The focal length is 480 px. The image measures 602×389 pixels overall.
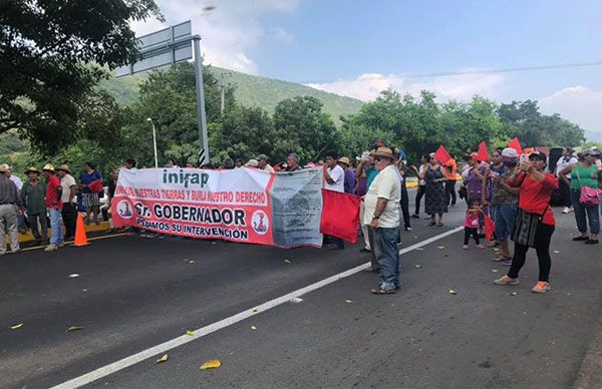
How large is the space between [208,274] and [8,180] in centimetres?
500

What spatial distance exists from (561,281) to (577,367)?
109 inches

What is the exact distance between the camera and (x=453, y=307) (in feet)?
17.3

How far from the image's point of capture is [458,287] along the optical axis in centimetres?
608

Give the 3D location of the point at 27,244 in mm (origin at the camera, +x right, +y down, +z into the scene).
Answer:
(-6003, 1090, 10461)

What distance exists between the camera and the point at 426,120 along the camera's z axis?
4750cm

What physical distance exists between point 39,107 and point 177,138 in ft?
112

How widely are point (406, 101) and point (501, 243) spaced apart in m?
44.6

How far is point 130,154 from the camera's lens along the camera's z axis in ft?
142

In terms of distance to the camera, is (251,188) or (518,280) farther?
(251,188)

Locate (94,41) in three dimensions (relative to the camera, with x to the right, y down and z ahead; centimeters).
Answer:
(-469, -348, 1084)

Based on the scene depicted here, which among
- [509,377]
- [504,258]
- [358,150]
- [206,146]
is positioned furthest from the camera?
[358,150]

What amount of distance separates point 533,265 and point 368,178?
2.89m

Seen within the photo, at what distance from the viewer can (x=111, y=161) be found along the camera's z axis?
45469 mm

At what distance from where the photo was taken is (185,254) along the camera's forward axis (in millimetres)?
8617

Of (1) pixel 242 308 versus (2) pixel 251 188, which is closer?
(1) pixel 242 308

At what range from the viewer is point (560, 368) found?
376cm

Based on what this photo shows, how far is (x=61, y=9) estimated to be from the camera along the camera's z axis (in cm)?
977

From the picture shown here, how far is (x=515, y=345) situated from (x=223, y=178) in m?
6.48

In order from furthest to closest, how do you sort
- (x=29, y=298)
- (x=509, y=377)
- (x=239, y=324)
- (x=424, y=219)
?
1. (x=424, y=219)
2. (x=29, y=298)
3. (x=239, y=324)
4. (x=509, y=377)

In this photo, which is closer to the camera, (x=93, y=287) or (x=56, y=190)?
(x=93, y=287)

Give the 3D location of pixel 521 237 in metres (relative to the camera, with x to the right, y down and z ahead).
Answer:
(2.71, 0.52, 5.86)

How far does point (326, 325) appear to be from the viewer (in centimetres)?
481
